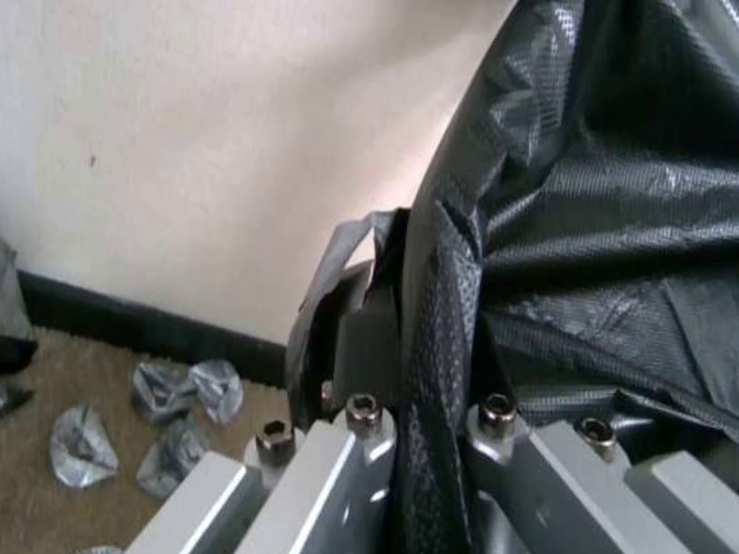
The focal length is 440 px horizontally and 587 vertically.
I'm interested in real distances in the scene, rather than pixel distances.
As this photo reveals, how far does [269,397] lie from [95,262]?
20.9cm

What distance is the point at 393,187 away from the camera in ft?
1.26

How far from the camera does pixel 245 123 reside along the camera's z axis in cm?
33.3

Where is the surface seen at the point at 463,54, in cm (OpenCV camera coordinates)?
(6.8, -12.1, 32.5)

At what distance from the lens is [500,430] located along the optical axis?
0.310 feet

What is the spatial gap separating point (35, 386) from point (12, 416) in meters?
0.03

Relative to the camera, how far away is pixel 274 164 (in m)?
0.36

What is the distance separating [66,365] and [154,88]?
23.6cm

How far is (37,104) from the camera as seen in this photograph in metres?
0.31

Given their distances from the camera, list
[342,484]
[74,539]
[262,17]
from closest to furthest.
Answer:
[342,484] → [262,17] → [74,539]

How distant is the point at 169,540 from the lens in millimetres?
71

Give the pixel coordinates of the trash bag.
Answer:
(619, 194)

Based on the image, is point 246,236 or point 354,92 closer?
point 354,92

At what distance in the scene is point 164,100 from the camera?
31.5 centimetres

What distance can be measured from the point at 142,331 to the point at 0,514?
0.514 ft

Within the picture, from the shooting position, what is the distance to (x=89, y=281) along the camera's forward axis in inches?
15.93

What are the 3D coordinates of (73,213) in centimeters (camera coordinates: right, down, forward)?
(-24.2, -3.9, 36.0)

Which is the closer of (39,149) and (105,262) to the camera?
(39,149)
